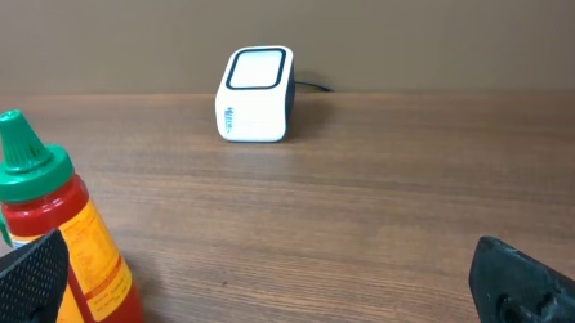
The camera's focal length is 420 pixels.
1. Were both items moved onto the same ray from the camera without changing their distances, which would be the occluded one, the bottle at (39, 187) or the white cube scanner?
the white cube scanner
2. Would packing the bottle at (39, 187) away shrink the tally of items left of the gripper in the camera's view?
yes
3. Once the photo is flipped left to right, which side of the frame holds the bottle at (39, 187), right or left?
right
